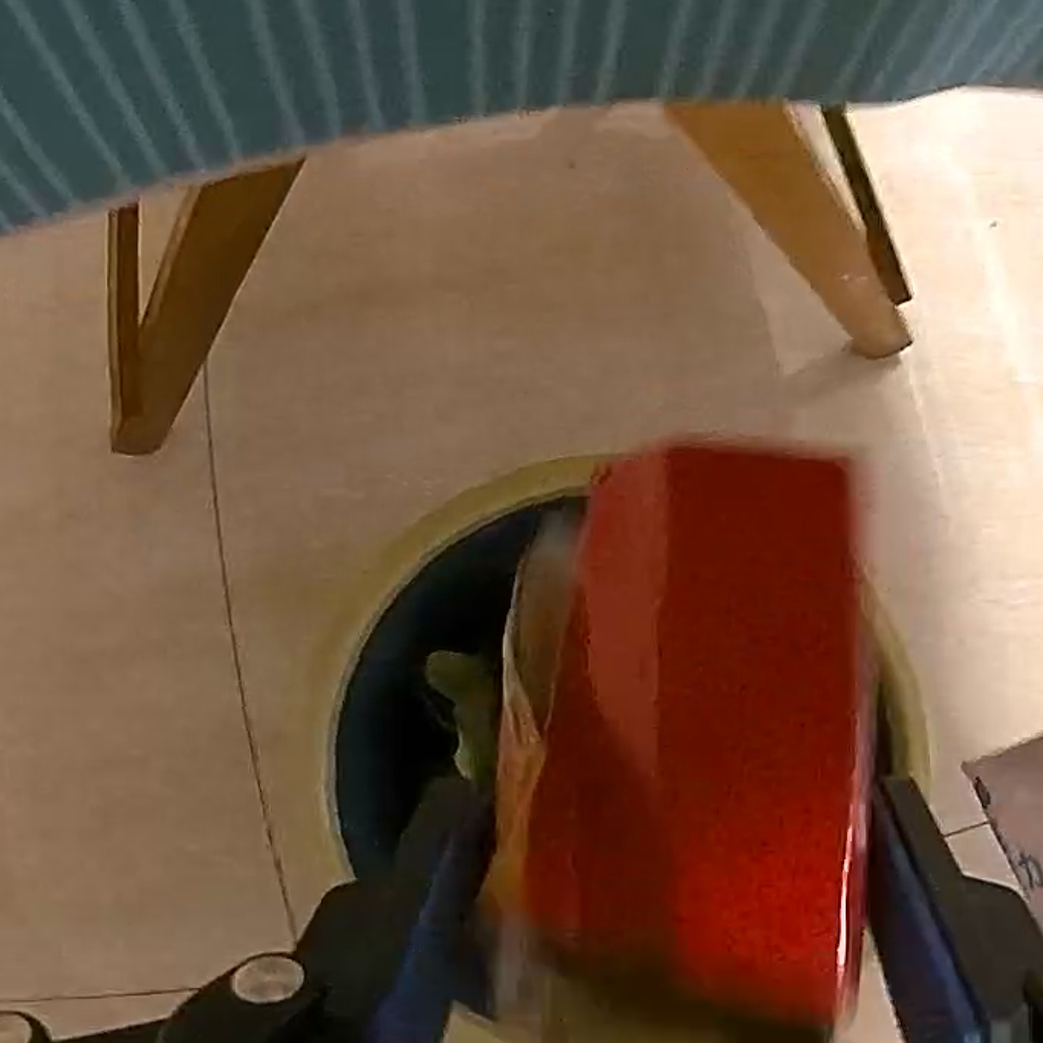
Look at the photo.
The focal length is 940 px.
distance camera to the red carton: 10 centimetres
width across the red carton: 4 centimetres
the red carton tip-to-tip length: 6 centimetres
